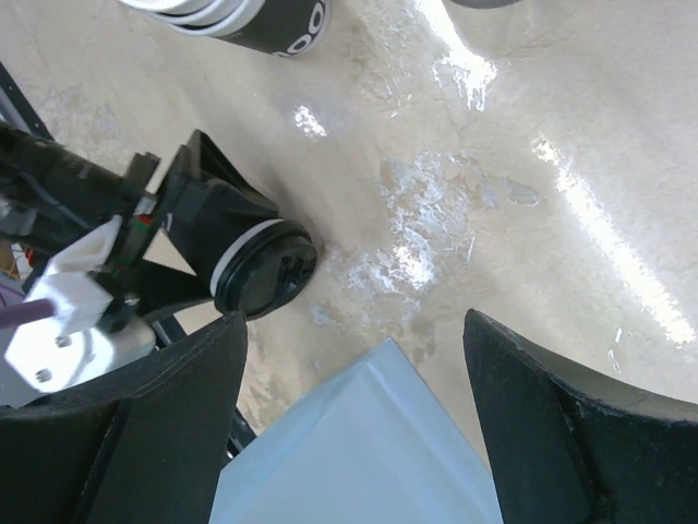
Is the spot at pixel column 582, row 259 farther from the camera than the spot at pixel column 296, row 62, or is it the other way around? Answer in JSON.
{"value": "spot at pixel column 296, row 62"}
Is the spot at pixel column 88, row 233 farther from the camera than the spot at pixel column 161, row 68, or is it the other way around? Answer in JSON.
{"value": "spot at pixel column 161, row 68"}
Is the spot at pixel column 288, row 175 farther from the camera than the spot at pixel column 448, row 154, or is it the other way around? Answer in JSON.
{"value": "spot at pixel column 288, row 175"}
Roughly how far is the spot at pixel column 296, row 62 from the spot at pixel column 48, row 233 in the actual scene? Report lengths in inches. Answer in JSON.
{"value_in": 8.5}
Distance of the spot at pixel column 161, row 68 relative to the spot at pixel column 288, row 175? Report lengths in inches. Answer in JSON.
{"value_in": 6.3}
How far off is the spot at pixel column 582, row 259 from the spot at pixel column 88, row 233? Report lengths in inches. Answer in JSON.
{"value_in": 11.9}
